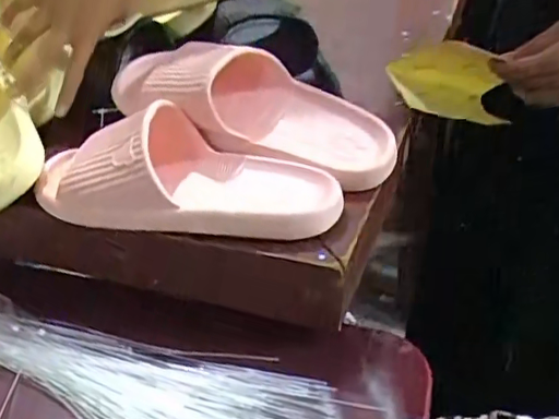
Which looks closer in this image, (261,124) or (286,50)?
(261,124)

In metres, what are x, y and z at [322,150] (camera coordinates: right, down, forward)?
(0.039, -0.054, 0.571)

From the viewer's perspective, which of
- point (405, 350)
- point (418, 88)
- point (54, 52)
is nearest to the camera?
point (405, 350)

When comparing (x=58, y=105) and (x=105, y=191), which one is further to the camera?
(x=58, y=105)

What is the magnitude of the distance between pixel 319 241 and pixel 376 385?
0.110m

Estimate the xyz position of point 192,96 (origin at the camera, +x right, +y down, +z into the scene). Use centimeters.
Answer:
(-7.2, -9.4, 51.5)

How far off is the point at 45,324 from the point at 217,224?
0.170 meters

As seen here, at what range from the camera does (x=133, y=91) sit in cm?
56.0

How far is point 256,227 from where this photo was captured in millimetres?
457

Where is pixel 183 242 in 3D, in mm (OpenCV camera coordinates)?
(-73, 25, 470)

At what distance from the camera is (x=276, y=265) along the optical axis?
0.455 m

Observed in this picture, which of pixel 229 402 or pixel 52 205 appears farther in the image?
pixel 52 205

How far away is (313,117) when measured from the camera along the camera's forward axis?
55.6 cm

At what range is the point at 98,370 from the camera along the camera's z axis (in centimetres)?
45.6

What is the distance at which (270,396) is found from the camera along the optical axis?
0.437m

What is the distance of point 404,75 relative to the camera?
69.9cm

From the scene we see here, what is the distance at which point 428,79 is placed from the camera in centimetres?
68.4

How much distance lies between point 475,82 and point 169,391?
48.7 cm

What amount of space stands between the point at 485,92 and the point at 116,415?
548mm

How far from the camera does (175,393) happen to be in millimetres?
439

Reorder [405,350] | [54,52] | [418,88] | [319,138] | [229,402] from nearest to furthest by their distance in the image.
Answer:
1. [229,402]
2. [405,350]
3. [319,138]
4. [54,52]
5. [418,88]

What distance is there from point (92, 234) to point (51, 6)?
0.851ft

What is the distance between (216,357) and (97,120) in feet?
0.817
